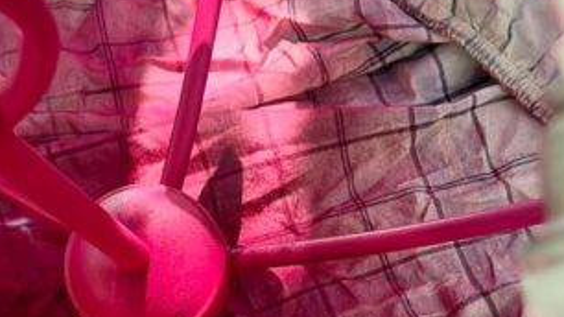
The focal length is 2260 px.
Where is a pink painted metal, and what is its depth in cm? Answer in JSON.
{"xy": [393, 238], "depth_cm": 107.7}
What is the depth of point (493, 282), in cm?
119.7
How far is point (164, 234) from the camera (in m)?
1.109
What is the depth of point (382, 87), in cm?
126.8
